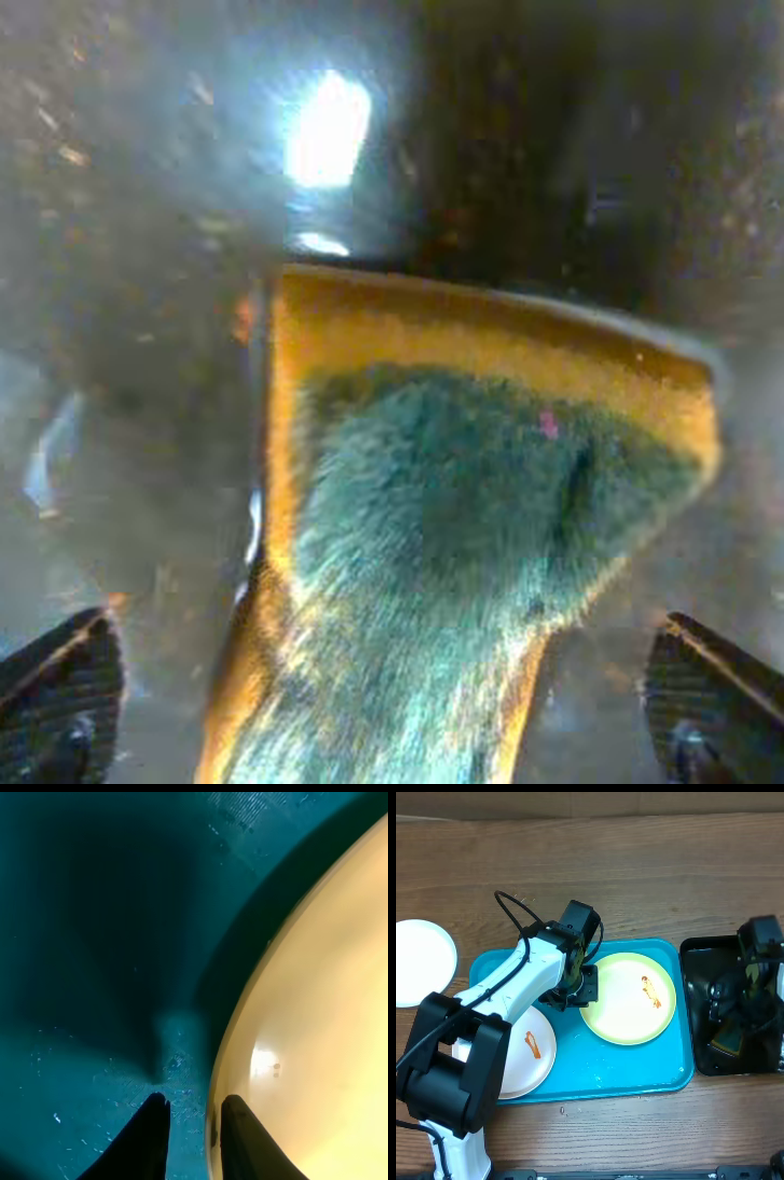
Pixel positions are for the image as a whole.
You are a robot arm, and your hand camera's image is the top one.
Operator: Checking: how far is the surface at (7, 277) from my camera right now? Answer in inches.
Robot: 3.7 inches
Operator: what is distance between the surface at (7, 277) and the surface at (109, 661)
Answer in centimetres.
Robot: 5.3 centimetres
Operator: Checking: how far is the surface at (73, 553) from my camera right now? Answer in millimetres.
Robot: 116 millimetres
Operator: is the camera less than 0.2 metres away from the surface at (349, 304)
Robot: yes
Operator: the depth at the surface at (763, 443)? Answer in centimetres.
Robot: 10.1 centimetres
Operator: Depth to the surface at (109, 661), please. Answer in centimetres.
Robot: 9.2 centimetres
